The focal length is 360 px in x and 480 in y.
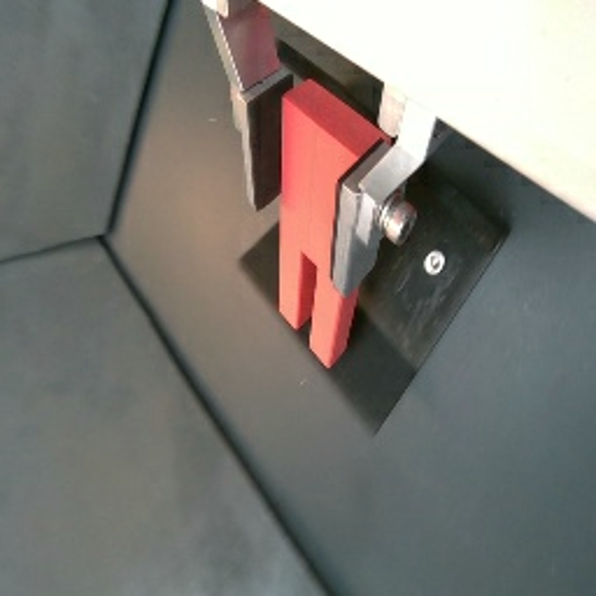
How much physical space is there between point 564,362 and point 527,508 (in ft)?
0.217

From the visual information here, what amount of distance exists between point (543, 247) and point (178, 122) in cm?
27.5

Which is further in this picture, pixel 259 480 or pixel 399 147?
pixel 259 480

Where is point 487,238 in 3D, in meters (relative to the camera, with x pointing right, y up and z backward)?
(0.104, 0.024, -0.191)

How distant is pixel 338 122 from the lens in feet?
0.407

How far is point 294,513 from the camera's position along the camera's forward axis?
28.9 centimetres

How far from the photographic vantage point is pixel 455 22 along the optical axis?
6.0 centimetres

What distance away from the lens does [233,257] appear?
294 mm

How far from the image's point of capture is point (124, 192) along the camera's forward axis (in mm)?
360

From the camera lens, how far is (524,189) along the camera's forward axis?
0.608 feet

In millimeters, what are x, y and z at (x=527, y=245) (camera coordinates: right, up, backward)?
(123, 20, -187)

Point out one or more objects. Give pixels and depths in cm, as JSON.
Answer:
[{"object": "dark fixture", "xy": [450, 292], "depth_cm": 20.3}]

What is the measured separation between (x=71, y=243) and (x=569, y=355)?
0.432 metres

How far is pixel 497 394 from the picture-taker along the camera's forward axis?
20.2cm

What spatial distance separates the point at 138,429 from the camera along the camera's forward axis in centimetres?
31.5

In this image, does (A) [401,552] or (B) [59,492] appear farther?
(B) [59,492]

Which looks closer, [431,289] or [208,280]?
[431,289]

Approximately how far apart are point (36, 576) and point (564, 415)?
0.372 m
